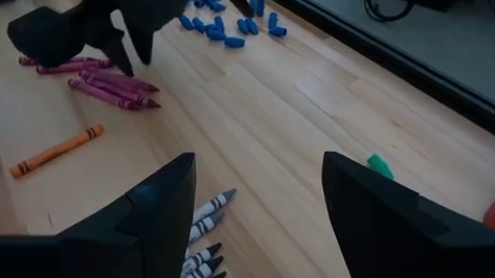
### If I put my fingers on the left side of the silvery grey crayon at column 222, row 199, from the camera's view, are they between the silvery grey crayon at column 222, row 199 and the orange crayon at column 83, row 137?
yes

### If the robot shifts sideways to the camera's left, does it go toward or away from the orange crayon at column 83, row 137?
toward

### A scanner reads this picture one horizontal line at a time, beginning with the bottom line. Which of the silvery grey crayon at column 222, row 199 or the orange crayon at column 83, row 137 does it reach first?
the silvery grey crayon

